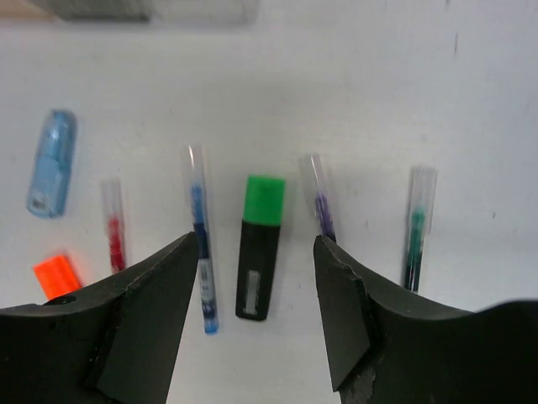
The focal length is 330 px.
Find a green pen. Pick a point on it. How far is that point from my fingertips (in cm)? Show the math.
Where the fingertips would meet: at (255, 243), depth ≈ 14.9 cm
Green pen: at (423, 176), depth ≈ 22.1 cm
Ahead = object depth - fingertip depth = 22.1 - 14.9 = 7.2 cm
Right of the fingertips ≈ 11.0 cm
Down from the fingertips ≈ -3.7 cm
Straight-line distance = √(ahead² + right² + down²) = √(7.2² + 11.0² + (-3.7)²) = 13.7 cm
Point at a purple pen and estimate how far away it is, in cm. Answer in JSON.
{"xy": [311, 164], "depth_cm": 23.3}
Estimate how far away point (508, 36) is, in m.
0.206
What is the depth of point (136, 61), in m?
0.247
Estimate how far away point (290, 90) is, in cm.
23.1
